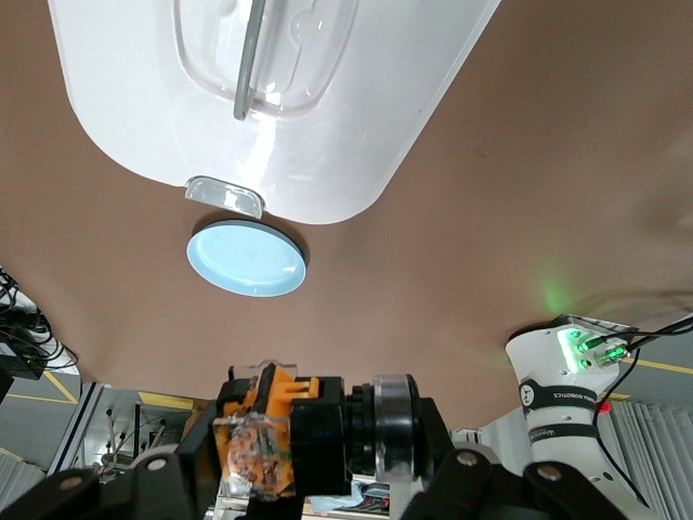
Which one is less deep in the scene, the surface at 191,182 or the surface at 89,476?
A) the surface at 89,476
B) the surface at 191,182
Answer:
A) the surface at 89,476
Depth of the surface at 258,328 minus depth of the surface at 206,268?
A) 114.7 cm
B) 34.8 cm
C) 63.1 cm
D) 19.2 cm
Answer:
D) 19.2 cm
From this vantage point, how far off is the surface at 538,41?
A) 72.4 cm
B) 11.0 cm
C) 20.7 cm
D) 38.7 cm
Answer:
D) 38.7 cm
